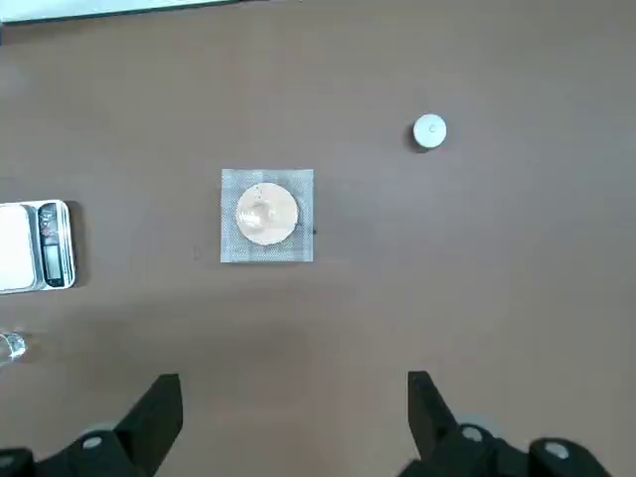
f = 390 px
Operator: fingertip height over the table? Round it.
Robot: about 49 centimeters
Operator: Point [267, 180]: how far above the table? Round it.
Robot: about 12 centimeters
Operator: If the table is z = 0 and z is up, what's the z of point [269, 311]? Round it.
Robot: about 0 centimeters
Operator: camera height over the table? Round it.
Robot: about 65 centimeters
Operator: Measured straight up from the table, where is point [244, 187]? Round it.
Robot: about 12 centimeters
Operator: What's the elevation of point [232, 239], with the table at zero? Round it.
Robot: about 13 centimeters
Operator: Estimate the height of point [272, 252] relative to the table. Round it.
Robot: about 12 centimeters
